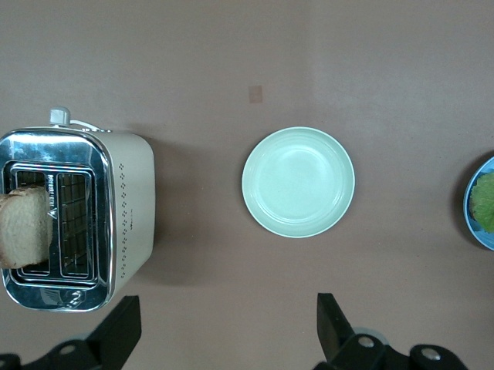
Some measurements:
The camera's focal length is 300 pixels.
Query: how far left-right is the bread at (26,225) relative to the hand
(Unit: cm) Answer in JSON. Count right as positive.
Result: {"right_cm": -27.1}
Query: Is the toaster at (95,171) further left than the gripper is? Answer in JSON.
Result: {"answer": true}
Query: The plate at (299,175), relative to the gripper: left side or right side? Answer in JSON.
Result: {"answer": "right"}
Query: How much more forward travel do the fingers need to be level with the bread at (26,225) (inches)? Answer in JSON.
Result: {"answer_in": 8.2}
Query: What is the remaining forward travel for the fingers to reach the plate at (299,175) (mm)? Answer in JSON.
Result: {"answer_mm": 386}
